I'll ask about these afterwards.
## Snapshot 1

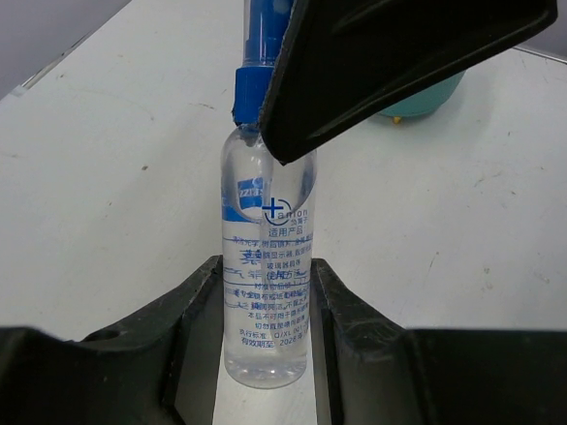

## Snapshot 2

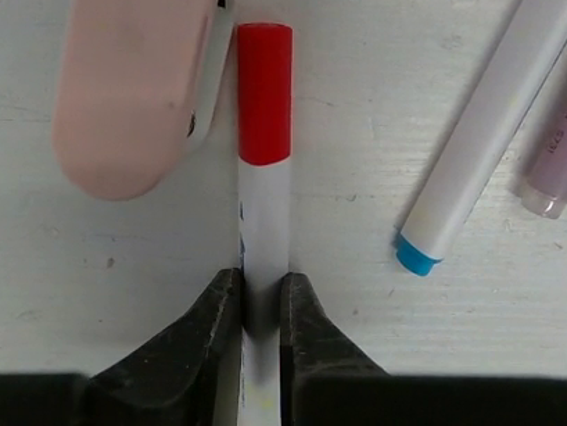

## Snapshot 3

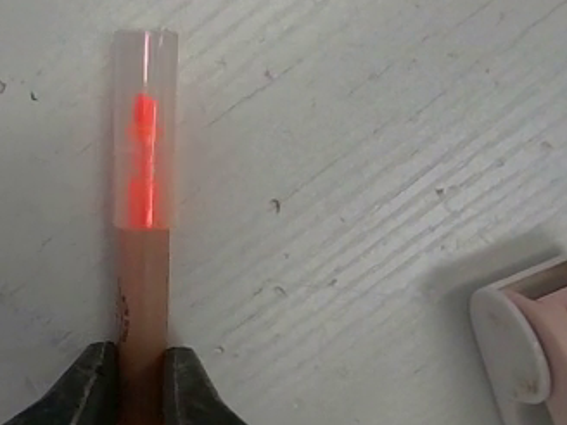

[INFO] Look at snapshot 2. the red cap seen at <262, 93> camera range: 4.8 inches.
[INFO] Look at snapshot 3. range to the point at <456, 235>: 6.2 inches.
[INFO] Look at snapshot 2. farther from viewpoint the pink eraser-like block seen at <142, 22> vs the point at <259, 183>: The point at <259, 183>.
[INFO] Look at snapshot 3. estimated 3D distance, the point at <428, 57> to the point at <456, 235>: 1.5 inches.
